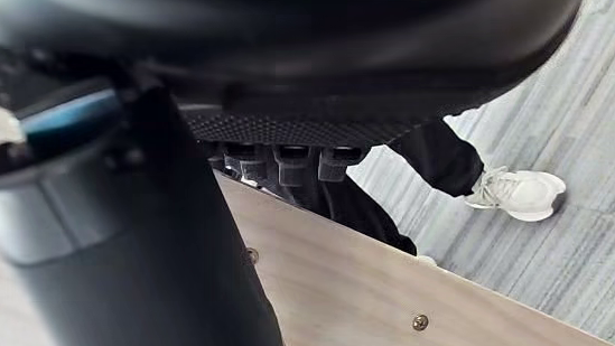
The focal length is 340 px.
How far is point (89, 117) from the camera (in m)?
0.05
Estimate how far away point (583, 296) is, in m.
0.74
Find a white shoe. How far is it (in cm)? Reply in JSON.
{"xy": [523, 190], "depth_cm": 87.2}
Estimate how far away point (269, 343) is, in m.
0.07
